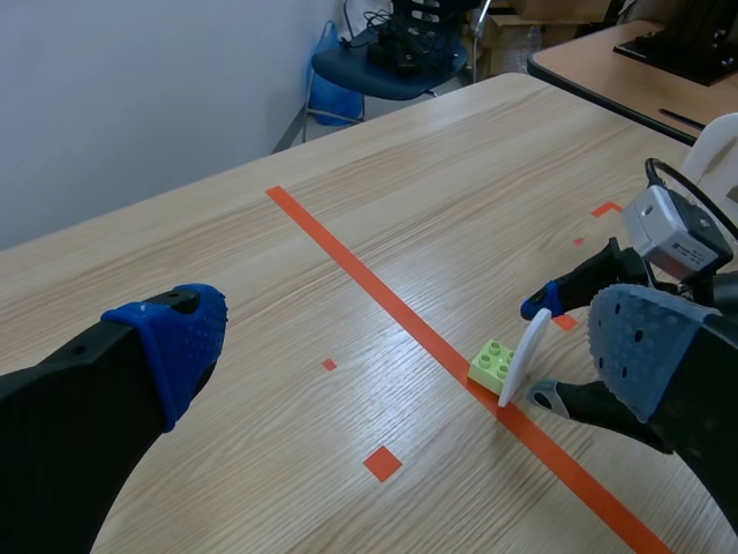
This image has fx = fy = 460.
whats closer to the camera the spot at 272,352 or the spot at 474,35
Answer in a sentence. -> The spot at 272,352 is nearer the lens.
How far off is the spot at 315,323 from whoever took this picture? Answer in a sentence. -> The depth is 392 millimetres.
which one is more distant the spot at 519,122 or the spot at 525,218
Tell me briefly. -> The spot at 519,122, I'd say.
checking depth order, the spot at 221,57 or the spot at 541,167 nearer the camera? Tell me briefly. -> Going with the spot at 541,167.
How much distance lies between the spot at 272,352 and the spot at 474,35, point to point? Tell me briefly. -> Around 1567 millimetres.
